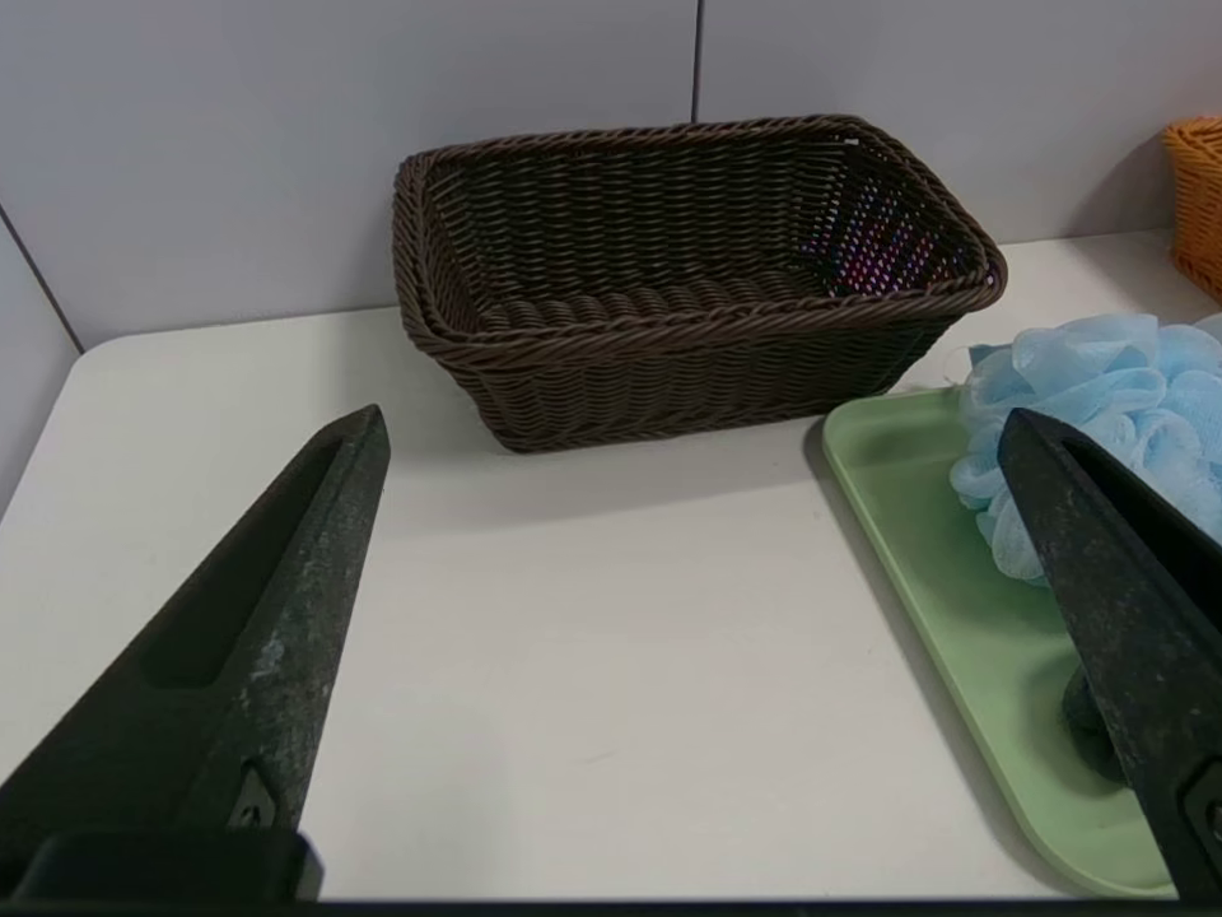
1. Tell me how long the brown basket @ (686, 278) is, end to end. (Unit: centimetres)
about 29.2cm
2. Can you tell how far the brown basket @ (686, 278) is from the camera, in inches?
about 21.8in
